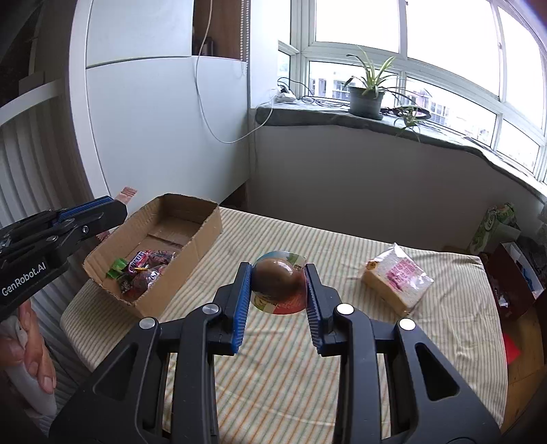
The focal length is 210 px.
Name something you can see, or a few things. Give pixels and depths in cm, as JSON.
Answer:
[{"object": "brown egg-shaped snack", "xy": [275, 280], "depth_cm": 10.0}, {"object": "striped tablecloth", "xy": [307, 381], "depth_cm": 19.1}]

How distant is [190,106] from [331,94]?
112.4 cm

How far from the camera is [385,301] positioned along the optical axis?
0.282 metres

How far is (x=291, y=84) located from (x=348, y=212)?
924mm

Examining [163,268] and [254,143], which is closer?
[163,268]

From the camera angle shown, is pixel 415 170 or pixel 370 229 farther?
pixel 370 229

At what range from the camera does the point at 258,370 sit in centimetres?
20.4

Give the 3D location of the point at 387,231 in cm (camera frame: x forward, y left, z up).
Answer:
(79.3, -47.2, -6.6)

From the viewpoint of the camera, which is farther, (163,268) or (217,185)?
(217,185)

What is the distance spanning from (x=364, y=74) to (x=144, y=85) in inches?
52.95

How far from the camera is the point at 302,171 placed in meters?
0.813

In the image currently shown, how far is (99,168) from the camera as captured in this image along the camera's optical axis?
0.955 feet

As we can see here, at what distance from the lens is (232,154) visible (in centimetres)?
76.1

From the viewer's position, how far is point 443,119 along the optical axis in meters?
0.993

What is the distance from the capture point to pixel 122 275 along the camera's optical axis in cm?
29.2

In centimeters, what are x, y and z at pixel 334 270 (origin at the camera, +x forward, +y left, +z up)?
(34.2, -10.1, -9.3)

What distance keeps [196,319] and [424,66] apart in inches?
63.93

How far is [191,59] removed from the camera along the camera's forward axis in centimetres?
41.9
